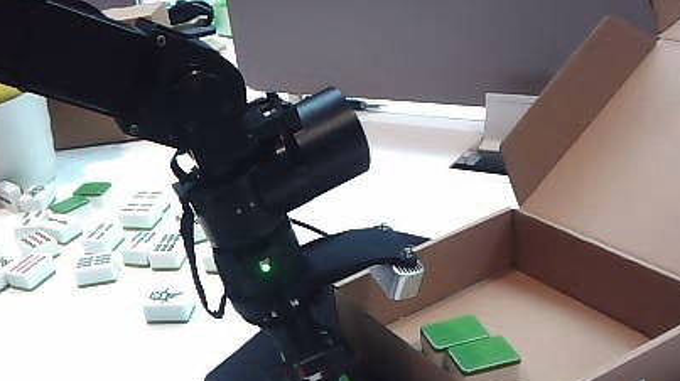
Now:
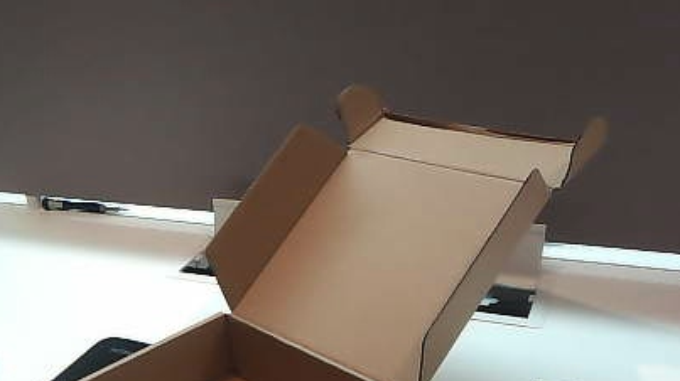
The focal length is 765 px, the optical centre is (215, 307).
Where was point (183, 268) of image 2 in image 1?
[452, 165]
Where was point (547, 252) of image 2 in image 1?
out of view
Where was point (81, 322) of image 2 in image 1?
[356, 215]
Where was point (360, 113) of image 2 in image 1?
[674, 1]
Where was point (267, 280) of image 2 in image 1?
[559, 176]
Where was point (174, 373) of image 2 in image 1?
[458, 263]
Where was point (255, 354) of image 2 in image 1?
[542, 249]
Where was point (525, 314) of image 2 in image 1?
out of view
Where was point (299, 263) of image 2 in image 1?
[596, 159]
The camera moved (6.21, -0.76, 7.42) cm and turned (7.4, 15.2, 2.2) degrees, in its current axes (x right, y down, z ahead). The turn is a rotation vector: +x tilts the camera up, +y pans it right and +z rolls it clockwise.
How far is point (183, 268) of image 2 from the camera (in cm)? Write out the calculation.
Same point in image 1: (452, 165)
Lens distortion: small
Without the rotation = (452, 165) rotated by (-7.4, -15.2, -2.2) degrees = (236, 265)
Disparity in x = 236 − 183 = 53 px
Pixels from centre = 236 − 215 = 21 px
Depth = (focal length × move right − pixels from centre × move ahead) / disparity = (765 × 6.21 − 21 × 7.42) / 53 = (4750.65 − 155.82) / 53 = 4594.83 / 53 = 86.7 cm
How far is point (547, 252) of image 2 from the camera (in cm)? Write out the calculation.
Same point in image 1: out of view, so can't triangulate
Depth ≈ 82.9 cm
